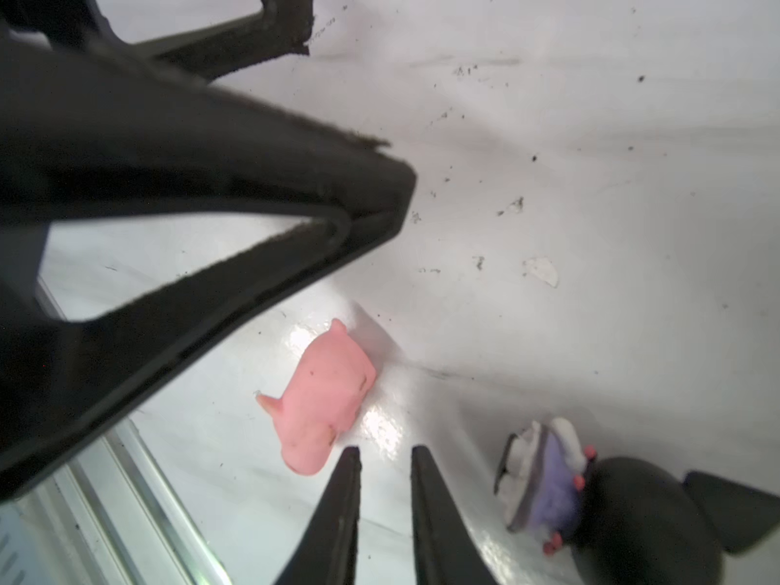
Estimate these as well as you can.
Q: lateral offset of the figurine at pixel [548, 476] from the end effector's fingertips. [inches]
Right 1.9 in
